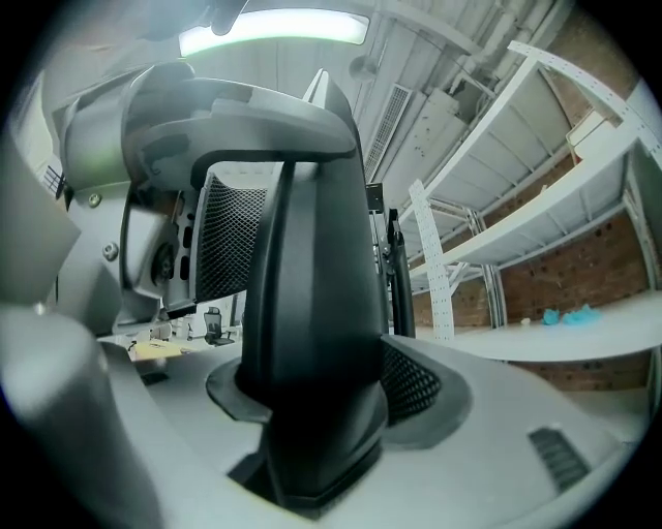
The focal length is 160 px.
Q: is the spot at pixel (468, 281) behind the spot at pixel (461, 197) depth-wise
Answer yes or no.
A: Yes
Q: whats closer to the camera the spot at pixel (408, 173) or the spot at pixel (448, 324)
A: The spot at pixel (448, 324).
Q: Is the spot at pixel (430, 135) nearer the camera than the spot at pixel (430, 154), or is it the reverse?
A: It looks like the spot at pixel (430, 135) is nearer.
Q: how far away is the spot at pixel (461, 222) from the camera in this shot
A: Estimated at 1065 millimeters.
